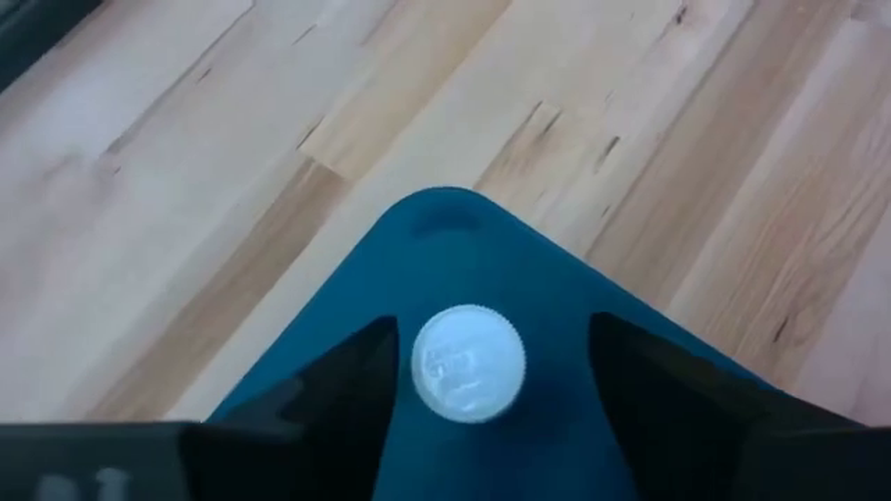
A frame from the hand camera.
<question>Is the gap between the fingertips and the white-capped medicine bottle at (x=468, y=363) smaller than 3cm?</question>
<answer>yes</answer>
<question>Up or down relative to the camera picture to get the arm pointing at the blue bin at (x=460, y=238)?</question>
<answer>up</answer>
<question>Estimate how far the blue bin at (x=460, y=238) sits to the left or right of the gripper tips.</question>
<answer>left by 0.7cm</answer>
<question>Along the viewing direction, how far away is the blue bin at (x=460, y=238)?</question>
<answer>11.8cm</answer>
